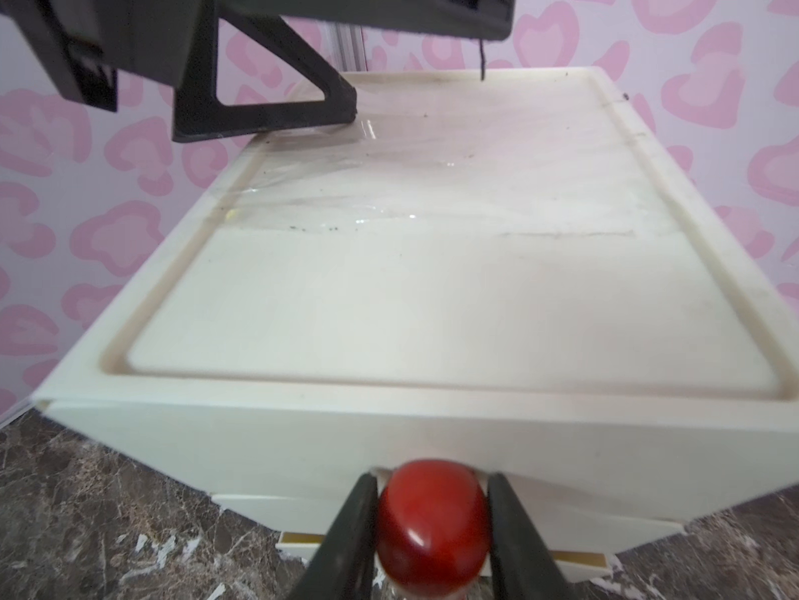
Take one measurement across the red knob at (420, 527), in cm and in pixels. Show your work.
Physical size ≈ 2.5 cm
Edge pixels: (377, 527), (489, 529)
Size in the image = √((489 − 377)² + (529 − 527)²) = 112 px
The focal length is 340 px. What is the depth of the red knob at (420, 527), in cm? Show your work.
Distance = focal length × physical size / size in the image = 340 × 2.5 / 112 = 7.6 cm
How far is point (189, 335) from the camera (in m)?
0.090
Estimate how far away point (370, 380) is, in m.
0.082
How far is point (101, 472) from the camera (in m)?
0.285
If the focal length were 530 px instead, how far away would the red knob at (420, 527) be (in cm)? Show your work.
Distance = focal length × physical size / size in the image = 530 × 2.5 / 112 = 11.8 cm
